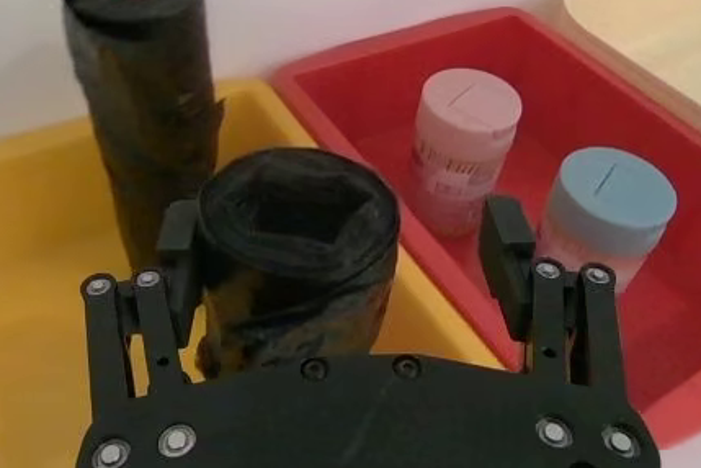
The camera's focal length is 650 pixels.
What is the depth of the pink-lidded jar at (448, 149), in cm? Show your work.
Actual size ≈ 4.5 cm
Opposite edges: (416, 141), (501, 163)
Size in pixels = √((501 − 416)² + (163 − 141)²) = 88 px
Depth = focal length × actual size ÷ size in pixels = 650 × 4.5 ÷ 88 = 33.2 cm
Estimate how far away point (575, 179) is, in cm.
28.6
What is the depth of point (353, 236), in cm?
15.9
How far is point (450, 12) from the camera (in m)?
0.411
